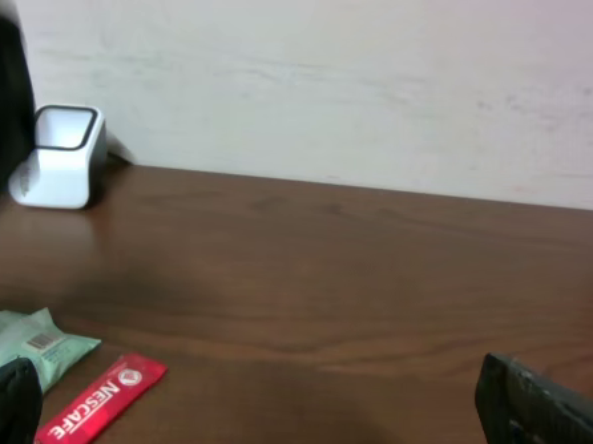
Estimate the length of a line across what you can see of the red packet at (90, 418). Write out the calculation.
True size ≈ 2.4 cm
Edges: (75, 401), (101, 430)
Size in the image = √((101 - 75)² + (430 - 401)²) = 39 px
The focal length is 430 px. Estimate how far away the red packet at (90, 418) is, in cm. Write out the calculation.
Depth = focal length × true size / size in the image = 430 × 2.4 / 39 = 26.5 cm
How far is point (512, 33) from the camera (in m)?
0.491
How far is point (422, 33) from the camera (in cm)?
49.8
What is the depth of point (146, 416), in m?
0.274
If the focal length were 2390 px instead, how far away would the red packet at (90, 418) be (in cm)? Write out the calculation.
Depth = focal length × true size / size in the image = 2390 × 2.4 / 39 = 147.1 cm
